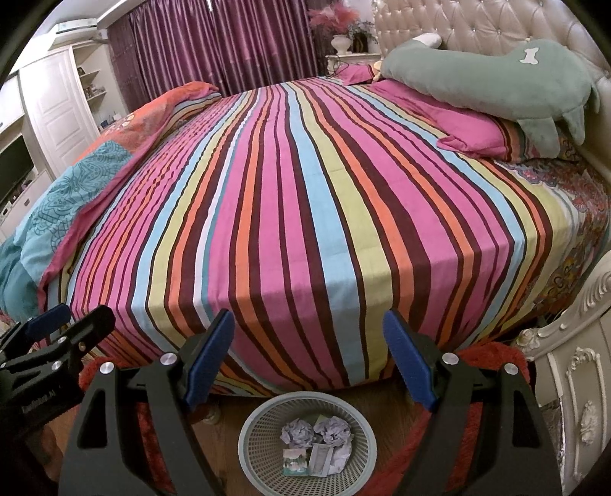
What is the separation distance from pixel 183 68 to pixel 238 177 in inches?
116.30

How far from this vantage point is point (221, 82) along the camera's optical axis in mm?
2159

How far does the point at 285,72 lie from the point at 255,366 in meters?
2.96

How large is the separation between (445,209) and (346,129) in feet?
1.07

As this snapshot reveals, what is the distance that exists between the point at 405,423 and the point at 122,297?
0.68 m

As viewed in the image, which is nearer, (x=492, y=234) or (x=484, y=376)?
(x=484, y=376)

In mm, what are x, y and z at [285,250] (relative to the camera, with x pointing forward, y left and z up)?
(264, 29, 0)

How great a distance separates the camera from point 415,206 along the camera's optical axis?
273 millimetres

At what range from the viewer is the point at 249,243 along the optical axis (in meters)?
0.28

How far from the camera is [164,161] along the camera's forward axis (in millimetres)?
576

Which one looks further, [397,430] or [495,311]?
[397,430]

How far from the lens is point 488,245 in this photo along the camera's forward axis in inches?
8.80

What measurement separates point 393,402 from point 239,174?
25.55 inches

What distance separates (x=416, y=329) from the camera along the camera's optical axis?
0.28 metres

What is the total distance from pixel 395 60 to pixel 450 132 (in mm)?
400

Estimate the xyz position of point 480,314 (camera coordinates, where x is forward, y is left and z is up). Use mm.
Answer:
(289, -270, -103)

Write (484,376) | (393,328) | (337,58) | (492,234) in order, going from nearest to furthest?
(484,376) < (393,328) < (492,234) < (337,58)

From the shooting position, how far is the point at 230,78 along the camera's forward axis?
2.15m

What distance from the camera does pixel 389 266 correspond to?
0.767 ft

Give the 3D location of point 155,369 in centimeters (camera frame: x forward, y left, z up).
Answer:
(6.1, 5.4, -4.2)

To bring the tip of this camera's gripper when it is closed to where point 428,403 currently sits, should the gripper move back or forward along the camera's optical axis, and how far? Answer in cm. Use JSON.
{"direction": "back", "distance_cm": 7.2}

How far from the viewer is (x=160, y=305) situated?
24.9 centimetres

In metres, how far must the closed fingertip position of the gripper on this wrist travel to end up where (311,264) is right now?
0.12

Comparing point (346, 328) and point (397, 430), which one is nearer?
point (346, 328)

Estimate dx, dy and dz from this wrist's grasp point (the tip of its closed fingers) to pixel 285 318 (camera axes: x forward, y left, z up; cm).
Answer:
(11.6, 2.8, -3.7)

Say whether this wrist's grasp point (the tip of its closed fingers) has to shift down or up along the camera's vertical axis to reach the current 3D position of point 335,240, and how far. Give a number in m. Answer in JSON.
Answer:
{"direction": "up", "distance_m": 0.048}

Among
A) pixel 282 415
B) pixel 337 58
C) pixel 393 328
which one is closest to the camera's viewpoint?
pixel 393 328
